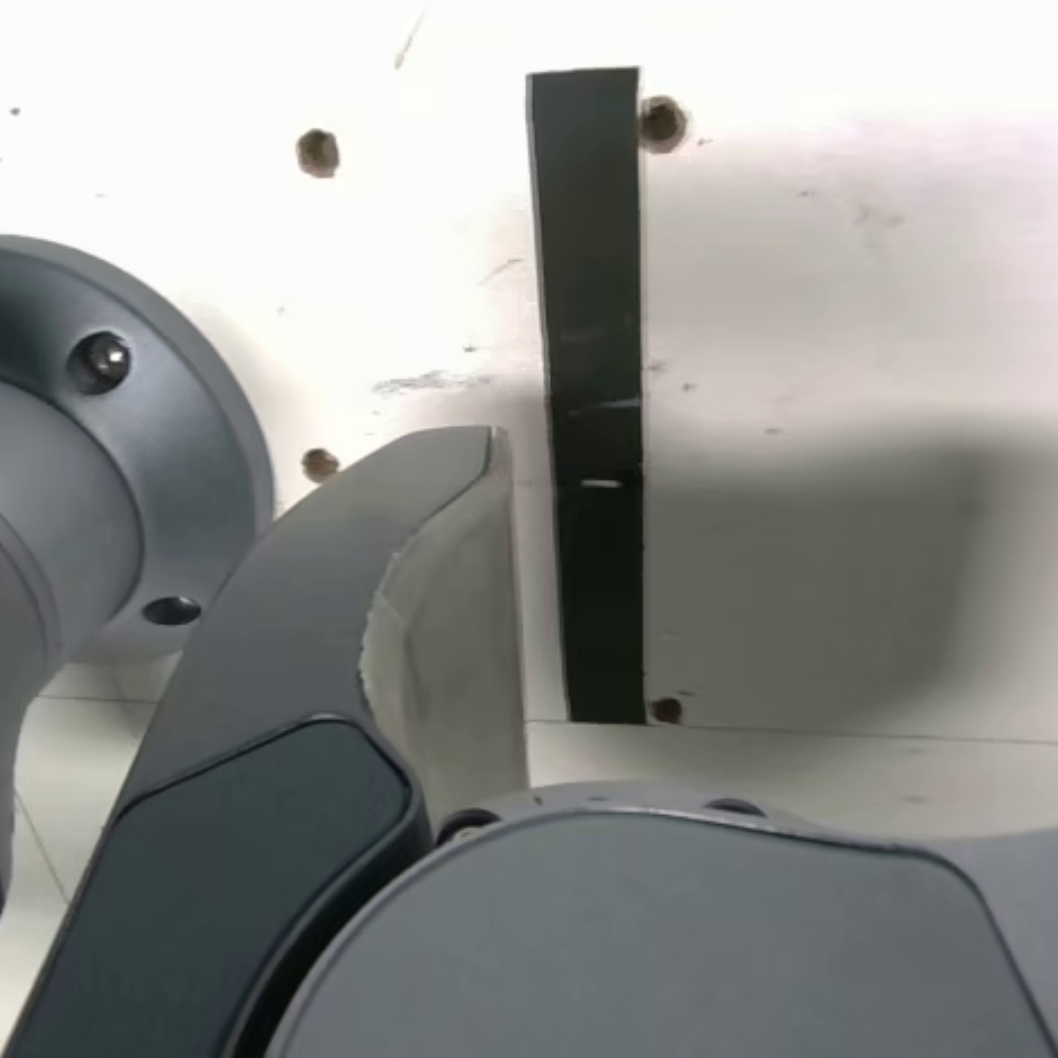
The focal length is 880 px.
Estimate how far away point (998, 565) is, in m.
0.189
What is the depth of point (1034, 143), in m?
0.150
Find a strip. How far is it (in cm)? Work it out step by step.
Pixel: (594, 384)
Endpoints: (548, 396), (642, 395)
Size in the image = √((642 - 548)² + (396 - 395)²) = 94 px
True size ≈ 1.9 cm
Distance from the camera = focal length × true size / size in the image = 880 × 1.9 / 94 = 17.8 cm
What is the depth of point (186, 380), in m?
0.182
